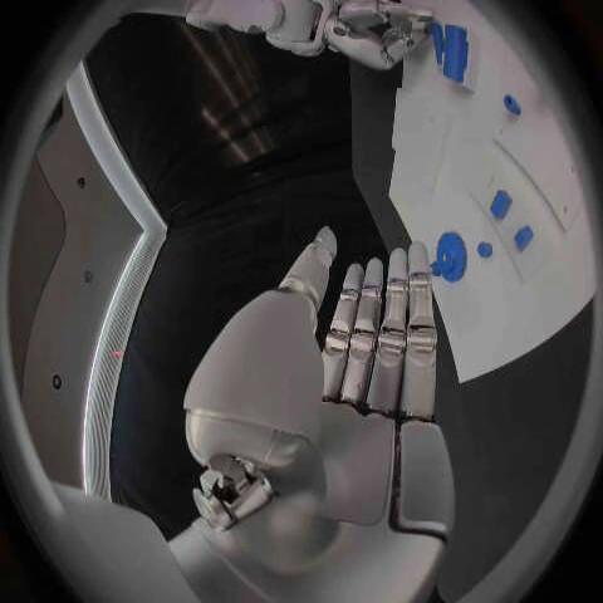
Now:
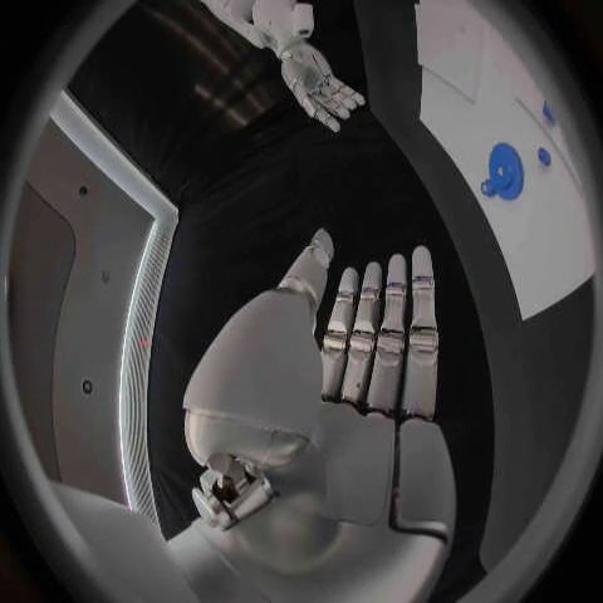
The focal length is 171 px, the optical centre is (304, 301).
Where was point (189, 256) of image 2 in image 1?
[171, 278]
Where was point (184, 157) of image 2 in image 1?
[181, 176]
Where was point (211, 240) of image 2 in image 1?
[195, 269]
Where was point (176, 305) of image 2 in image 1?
[152, 325]
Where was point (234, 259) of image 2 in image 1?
[213, 295]
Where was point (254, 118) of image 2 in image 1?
[255, 157]
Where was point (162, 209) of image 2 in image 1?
[152, 223]
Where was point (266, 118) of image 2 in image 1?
[265, 159]
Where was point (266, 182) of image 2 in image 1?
[255, 225]
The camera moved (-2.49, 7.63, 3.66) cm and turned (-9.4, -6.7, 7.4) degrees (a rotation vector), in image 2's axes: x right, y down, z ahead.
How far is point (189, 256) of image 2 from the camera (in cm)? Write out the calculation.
Same point in image 1: (171, 278)
Lens distortion: too large to triangulate
Depth ≈ 114.1 cm
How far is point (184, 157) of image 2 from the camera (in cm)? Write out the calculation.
Same point in image 1: (181, 176)
Lens distortion: too large to triangulate
Depth ≈ 106.2 cm
